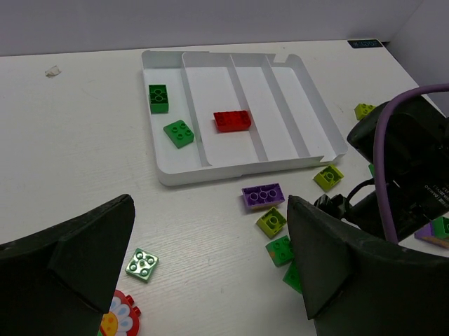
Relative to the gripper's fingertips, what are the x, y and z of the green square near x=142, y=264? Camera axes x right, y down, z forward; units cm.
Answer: (-9.4, 10.5, 20.6)
